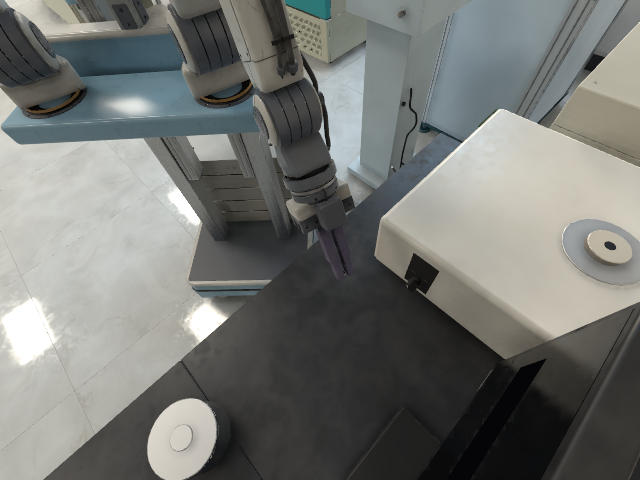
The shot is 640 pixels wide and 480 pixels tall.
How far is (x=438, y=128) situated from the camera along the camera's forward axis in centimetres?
193.6

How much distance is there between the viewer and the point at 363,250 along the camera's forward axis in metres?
0.708

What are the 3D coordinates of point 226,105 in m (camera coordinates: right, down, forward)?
(-0.181, -0.260, 0.592)

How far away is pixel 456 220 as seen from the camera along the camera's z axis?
0.535m

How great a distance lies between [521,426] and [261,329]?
464 mm

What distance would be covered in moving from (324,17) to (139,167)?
1.671 metres

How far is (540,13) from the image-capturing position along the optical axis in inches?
48.51

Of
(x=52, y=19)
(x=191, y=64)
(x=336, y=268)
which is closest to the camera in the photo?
(x=336, y=268)

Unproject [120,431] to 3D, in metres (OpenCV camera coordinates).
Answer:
(-0.358, 0.344, 0.551)

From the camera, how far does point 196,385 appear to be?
58.2 centimetres

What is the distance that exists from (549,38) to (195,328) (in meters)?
1.986

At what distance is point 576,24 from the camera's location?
1.174 m

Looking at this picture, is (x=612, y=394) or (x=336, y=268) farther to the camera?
(x=336, y=268)

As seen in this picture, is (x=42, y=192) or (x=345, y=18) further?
(x=345, y=18)

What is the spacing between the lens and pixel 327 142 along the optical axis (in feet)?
1.274

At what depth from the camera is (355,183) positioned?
1.851 metres

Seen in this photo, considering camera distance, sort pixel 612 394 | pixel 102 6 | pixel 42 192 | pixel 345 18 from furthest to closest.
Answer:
pixel 345 18, pixel 42 192, pixel 102 6, pixel 612 394

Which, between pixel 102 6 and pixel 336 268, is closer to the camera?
pixel 336 268

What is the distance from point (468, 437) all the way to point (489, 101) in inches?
67.37

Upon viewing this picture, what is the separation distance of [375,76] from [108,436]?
146.5 centimetres

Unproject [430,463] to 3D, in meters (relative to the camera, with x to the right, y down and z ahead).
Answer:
(0.153, 0.309, 0.424)

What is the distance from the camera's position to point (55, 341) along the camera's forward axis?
1468 millimetres

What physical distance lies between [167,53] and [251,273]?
870mm
